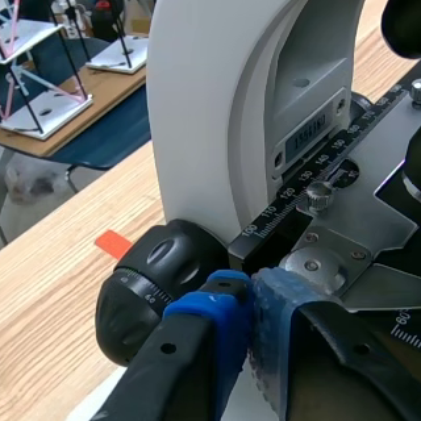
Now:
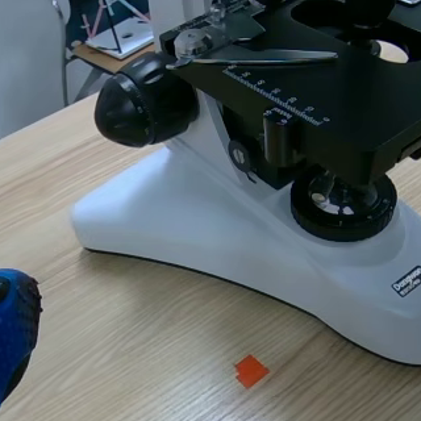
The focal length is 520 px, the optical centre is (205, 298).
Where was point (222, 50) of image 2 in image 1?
[368, 282]
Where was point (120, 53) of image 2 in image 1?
[41, 133]
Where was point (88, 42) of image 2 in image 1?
[3, 125]
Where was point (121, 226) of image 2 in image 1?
out of view
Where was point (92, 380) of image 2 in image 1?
out of view
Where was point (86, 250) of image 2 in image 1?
out of view
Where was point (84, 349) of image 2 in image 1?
out of view
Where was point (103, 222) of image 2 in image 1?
out of view
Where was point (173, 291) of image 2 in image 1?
out of view
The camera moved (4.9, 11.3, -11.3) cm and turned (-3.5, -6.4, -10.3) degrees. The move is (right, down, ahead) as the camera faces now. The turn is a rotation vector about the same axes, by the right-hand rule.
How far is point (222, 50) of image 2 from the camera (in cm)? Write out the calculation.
Match in image 1: (368, 282)
Lens distortion: small
Without the rotation = (368, 282) rotated by (3.5, 6.4, 10.3) degrees = (438, 285)
Parallax in y = 285 − 50 = 235 px
Pixels from centre = 285 − 298 = -13 px
Depth = (focal length × move down − pixels from centre × move ahead) ÷ parallax = (520 × 11.3 − (-13) × (-11.3)) ÷ 235 = (5876 − 146.9) ÷ 235 = 5729.1 ÷ 235 = 24.4 cm
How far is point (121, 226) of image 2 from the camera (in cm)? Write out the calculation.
Match in image 1: out of view, so can't triangulate
Estimated depth ≈ 39.5 cm
